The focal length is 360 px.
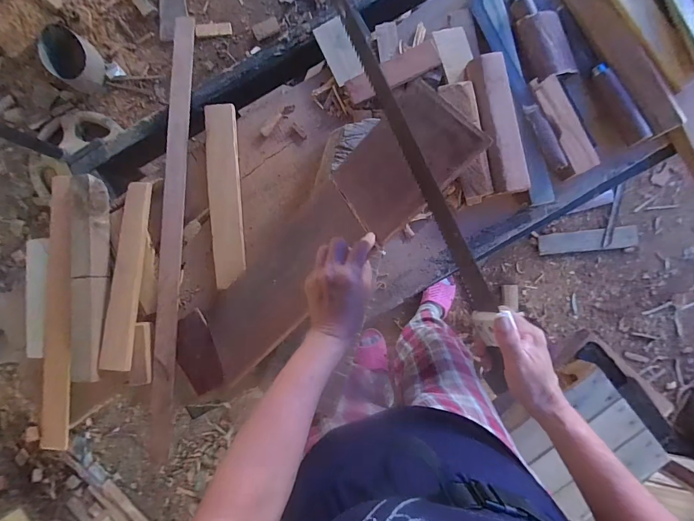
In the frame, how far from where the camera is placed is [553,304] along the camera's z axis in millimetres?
1240

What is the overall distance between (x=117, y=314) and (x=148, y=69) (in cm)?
120.0

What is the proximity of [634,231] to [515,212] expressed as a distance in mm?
956

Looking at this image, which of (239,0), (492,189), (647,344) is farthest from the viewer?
(239,0)

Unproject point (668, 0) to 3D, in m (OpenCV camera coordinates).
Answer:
(0.468, -0.379, 0.536)

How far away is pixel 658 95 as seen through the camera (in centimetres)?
55.7

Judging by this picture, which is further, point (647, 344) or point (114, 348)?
point (647, 344)

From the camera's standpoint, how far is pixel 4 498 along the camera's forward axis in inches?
56.62

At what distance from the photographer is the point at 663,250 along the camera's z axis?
1.24 m

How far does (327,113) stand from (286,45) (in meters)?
0.15

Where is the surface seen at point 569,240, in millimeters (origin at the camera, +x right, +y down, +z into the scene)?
(756, -66, 1244)

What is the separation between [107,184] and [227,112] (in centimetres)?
27.5

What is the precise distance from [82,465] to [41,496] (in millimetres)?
292

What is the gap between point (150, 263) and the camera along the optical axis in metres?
0.62

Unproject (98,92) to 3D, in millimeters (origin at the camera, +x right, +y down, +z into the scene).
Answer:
(-933, -630, 1353)

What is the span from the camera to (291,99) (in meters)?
0.64

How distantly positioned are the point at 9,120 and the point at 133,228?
1241 millimetres

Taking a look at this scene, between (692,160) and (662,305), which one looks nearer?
(692,160)

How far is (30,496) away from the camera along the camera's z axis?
140.8 cm

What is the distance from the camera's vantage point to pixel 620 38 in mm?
569

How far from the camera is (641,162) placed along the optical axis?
59.2 cm

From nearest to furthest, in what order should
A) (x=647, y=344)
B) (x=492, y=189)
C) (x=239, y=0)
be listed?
1. (x=492, y=189)
2. (x=647, y=344)
3. (x=239, y=0)

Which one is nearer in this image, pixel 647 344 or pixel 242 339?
pixel 242 339
